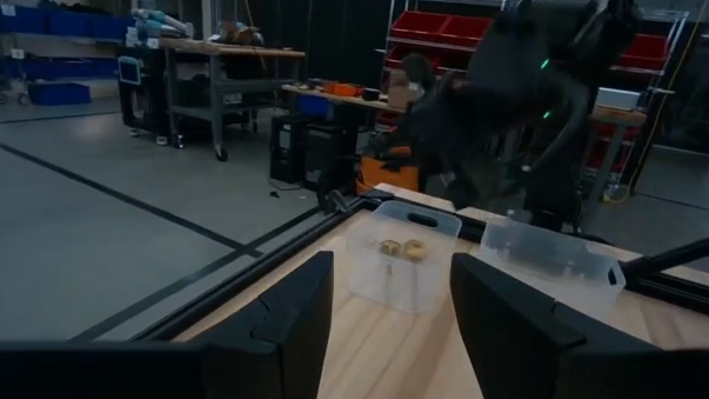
- Tell me the distance from the camera to pixel (x=390, y=314).
A. 0.86 m
B. 0.51 m
- B
- I'd like the distance from the camera to pixel (x=303, y=105).
A. 8.62 m
B. 5.49 m
C. 3.50 m
- C
- Tell me the distance between pixel (x=700, y=11) and pixel (x=333, y=225).
A. 8.01 m
B. 4.21 m
- B
